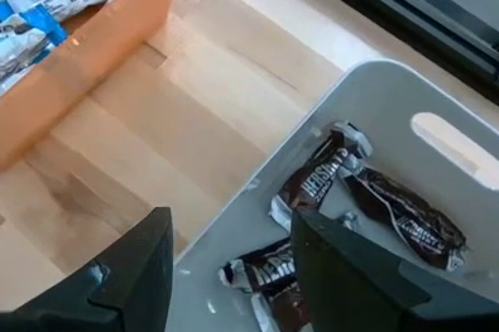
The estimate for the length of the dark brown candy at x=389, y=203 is 7.5 cm.
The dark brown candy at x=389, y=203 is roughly 2.4 cm across.
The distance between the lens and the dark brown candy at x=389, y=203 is 23.3 cm.
